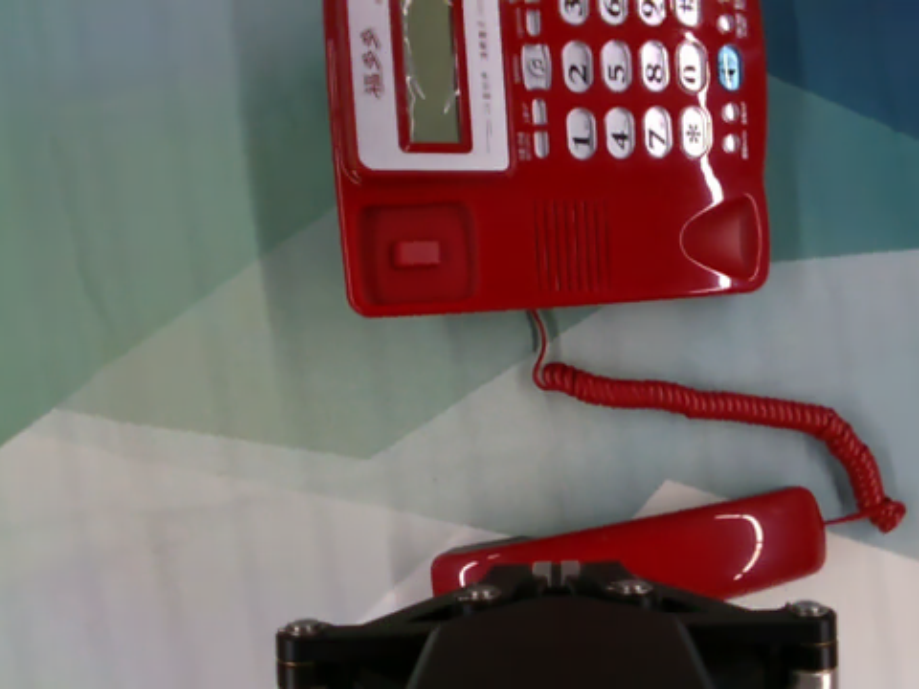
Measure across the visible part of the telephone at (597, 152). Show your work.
Physical size ≈ 20.5 cm
Endpoints: (334, 158), (765, 149)
Size in pixels = √((765 − 334)² + (158 − 149)²) = 431 px
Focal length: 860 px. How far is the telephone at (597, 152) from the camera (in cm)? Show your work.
Distance = focal length × physical size / size in pixels = 860 × 20.5 / 431 = 40.9 cm
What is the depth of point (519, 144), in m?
0.40
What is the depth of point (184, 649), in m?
0.45
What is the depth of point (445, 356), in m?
0.45
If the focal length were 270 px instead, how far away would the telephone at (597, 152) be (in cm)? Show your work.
Distance = focal length × physical size / size in pixels = 270 × 20.5 / 431 = 12.8 cm
